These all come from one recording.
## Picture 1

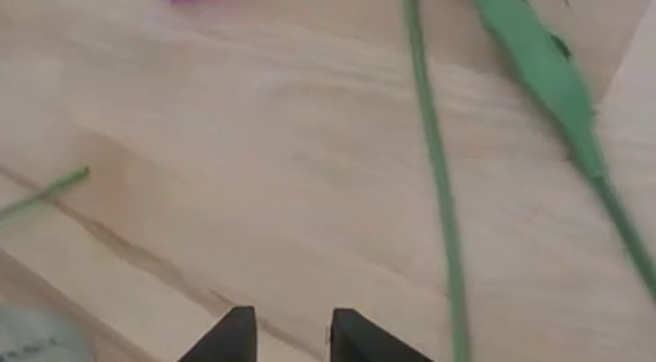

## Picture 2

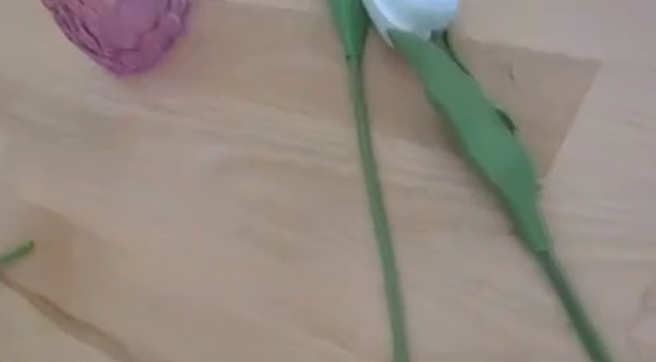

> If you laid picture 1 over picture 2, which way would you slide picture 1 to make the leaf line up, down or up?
down
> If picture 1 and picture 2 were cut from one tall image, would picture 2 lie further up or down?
up
